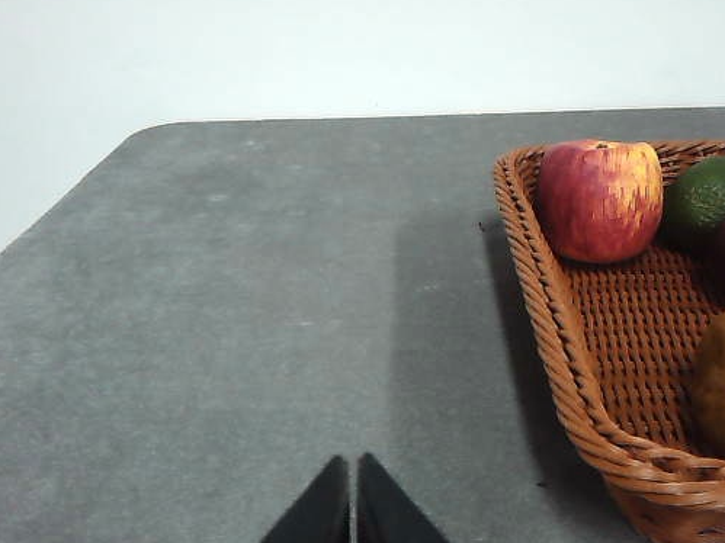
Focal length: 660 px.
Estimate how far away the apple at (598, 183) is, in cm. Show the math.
Real size ≈ 6.9 cm
Edge pixels: (598, 140), (598, 263)
Size in the image = 263 - 140 = 123 px
Distance = focal length * real size / size in the image = 660 * 6.9 / 123 = 37.0 cm
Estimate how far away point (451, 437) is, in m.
0.29
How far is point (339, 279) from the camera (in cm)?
41.7
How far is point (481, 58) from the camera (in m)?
0.67
